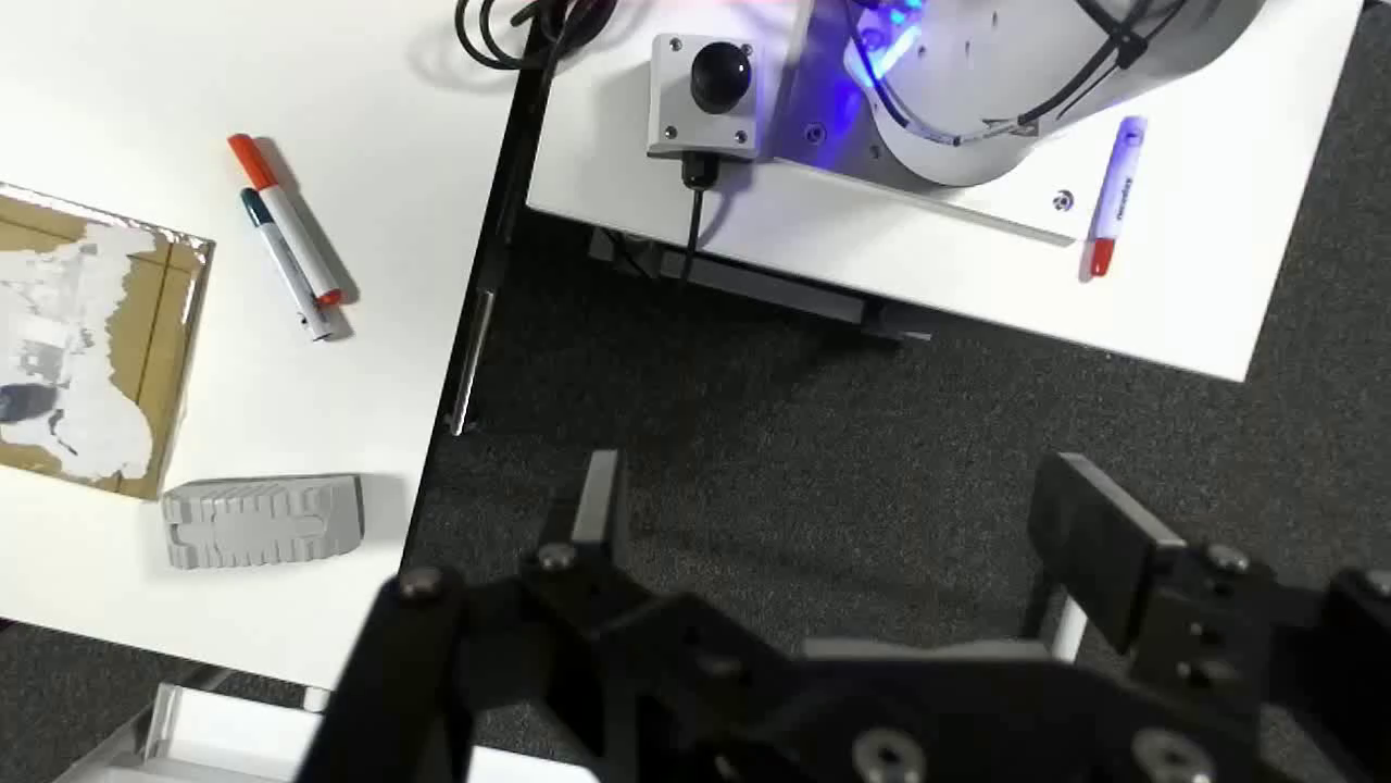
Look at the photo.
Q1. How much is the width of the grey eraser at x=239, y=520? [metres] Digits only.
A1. 0.06

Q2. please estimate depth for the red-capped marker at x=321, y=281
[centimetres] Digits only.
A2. 56

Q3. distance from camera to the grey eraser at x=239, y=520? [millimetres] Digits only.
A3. 541

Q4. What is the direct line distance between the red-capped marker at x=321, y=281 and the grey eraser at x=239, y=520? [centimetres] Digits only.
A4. 19

